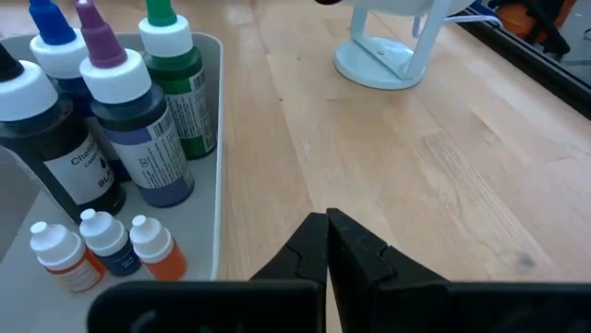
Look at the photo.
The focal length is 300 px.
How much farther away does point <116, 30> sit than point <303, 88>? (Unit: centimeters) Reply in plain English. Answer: 6.9 centimeters behind.
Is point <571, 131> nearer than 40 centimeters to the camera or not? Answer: Yep
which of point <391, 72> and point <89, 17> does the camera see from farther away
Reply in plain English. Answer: Point <391, 72>, it's more distant.
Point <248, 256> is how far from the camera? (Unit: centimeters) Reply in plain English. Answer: 18.3 centimeters, roughly.
